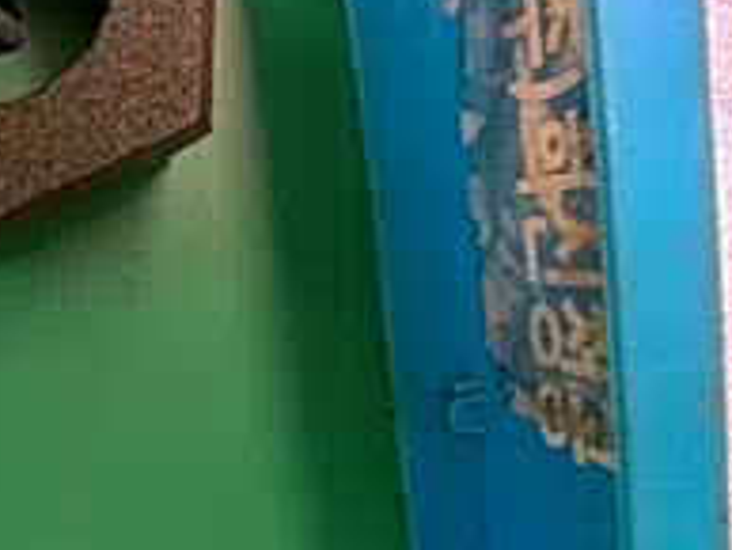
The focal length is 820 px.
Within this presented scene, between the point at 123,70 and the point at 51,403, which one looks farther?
the point at 51,403

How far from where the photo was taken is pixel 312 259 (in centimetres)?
21.4

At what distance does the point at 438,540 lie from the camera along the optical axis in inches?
8.36

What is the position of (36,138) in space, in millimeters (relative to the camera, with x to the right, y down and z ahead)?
(-56, -23, 146)

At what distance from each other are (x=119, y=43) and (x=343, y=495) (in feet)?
0.415

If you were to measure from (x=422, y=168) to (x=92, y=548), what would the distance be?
0.123 m

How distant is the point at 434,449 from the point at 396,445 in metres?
0.015

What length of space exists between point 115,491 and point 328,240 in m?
0.081

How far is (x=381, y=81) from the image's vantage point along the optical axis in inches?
8.04

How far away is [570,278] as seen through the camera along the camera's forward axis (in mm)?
165

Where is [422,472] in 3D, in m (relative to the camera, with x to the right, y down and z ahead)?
(0.015, 0.052, 0.211)

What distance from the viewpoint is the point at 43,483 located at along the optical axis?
7.61 inches

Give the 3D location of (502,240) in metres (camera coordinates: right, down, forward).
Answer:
(0.032, -0.008, 0.191)

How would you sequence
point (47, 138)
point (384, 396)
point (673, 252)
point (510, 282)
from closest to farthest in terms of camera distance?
point (673, 252)
point (47, 138)
point (510, 282)
point (384, 396)

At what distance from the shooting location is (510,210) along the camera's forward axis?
0.185 metres

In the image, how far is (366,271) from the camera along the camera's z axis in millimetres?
219

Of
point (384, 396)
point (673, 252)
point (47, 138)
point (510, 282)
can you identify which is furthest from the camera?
point (384, 396)

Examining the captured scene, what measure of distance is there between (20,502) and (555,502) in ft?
0.408

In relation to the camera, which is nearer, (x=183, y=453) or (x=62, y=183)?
(x=62, y=183)

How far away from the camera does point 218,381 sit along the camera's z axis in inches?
8.13

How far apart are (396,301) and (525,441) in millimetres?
47

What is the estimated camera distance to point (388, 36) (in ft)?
0.670

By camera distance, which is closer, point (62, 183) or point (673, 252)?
point (673, 252)
